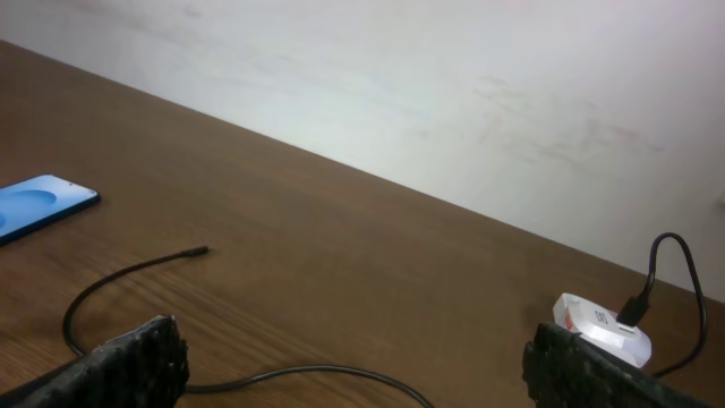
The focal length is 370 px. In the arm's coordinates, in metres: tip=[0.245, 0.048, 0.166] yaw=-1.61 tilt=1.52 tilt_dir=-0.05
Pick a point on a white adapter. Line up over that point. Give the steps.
White adapter: pixel (582, 316)
Where the gripper would land: below the image
Offset right in the image ≈ 0.236 m
Offset up in the image ≈ 0.182 m
Image right, in the arm's axes = (cos(yaw), sin(yaw)) = (cos(-1.61), sin(-1.61)) = (-0.039, -0.999)
Image up, in the arm's axes = (-sin(yaw), cos(yaw)) = (0.999, -0.039)
Move = offset right × image right + offset up × image up = 0.236 × (-0.039, -0.999) + 0.182 × (0.999, -0.039) = (0.173, -0.243) m
Target = tip + move = (0.245, 0.048) + (0.173, -0.243) = (0.418, -0.195) m
Distance to move = √(0.173² + (-0.243)²) = 0.298 m
Lined up before the move (within 0.02 m)? 0.298 ≥ 0.02, so no
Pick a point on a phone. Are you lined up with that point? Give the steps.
Phone: pixel (43, 198)
Where the gripper would land: below the image
Offset right in the image ≈ -0.294 m
Offset up in the image ≈ 0.260 m
Image right, in the arm's axes = (cos(yaw), sin(yaw)) = (cos(-1.61), sin(-1.61)) = (-0.039, -0.999)
Image up, in the arm's axes = (-sin(yaw), cos(yaw)) = (0.999, -0.039)
Move = offset right × image right + offset up × image up = -0.294 × (-0.039, -0.999) + 0.260 × (0.999, -0.039) = (0.271, 0.284) m
Target = tip + move = (0.245, 0.048) + (0.271, 0.284) = (0.516, 0.332) m
Distance to move = √(0.271² + 0.284²) = 0.393 m
Lined up (within 0.02 m)? 0.393 ≥ 0.02, so no
